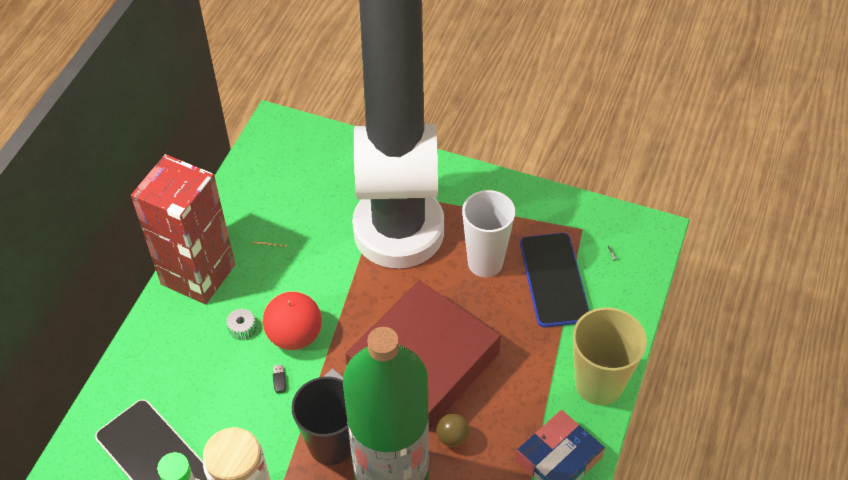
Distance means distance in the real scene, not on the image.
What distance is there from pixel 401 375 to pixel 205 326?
0.442 metres

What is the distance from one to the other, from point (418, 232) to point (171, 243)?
32.7 cm

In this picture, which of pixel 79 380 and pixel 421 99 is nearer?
pixel 421 99

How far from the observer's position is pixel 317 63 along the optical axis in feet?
10.165

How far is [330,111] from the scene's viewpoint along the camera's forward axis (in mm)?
2995

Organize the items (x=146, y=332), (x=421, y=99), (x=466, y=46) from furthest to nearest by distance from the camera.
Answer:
(x=466, y=46), (x=146, y=332), (x=421, y=99)

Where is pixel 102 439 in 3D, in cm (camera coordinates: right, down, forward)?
(-39.0, 24.2, 141.0)

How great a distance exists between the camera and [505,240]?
1494 millimetres

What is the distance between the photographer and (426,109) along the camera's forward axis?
2997 mm

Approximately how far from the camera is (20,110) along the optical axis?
9.855ft

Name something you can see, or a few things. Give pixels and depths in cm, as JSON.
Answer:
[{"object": "box", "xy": [439, 343], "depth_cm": 144.3}, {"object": "gear", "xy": [241, 324], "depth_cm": 149.2}]

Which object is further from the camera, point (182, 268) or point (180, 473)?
point (182, 268)

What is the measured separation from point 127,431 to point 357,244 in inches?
15.28

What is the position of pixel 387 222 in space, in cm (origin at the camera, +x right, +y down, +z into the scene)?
(-4.8, -2.3, 152.6)

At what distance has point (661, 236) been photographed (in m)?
1.597

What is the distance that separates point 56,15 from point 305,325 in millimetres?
2099

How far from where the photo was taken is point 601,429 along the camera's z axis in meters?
1.423

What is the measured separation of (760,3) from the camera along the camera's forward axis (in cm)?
322.7
